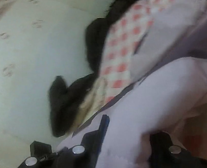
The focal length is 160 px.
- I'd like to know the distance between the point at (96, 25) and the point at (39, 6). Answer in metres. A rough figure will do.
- 0.7 metres
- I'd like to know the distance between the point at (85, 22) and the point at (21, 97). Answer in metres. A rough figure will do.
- 0.9 metres
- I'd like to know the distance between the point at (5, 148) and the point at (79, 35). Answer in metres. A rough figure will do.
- 1.1 metres
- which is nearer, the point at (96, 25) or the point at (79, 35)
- the point at (96, 25)
